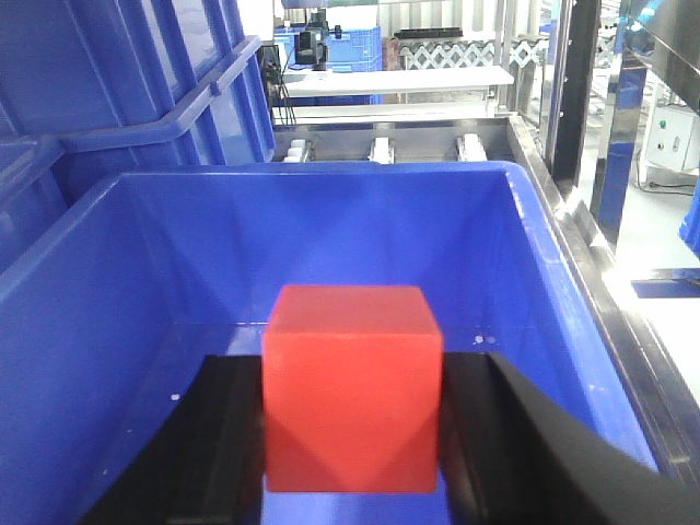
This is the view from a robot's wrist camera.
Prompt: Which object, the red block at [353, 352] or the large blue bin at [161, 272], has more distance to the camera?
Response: The large blue bin.

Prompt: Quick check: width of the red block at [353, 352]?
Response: 0.034 metres.

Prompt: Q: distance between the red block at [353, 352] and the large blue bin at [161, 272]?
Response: 0.468 metres.

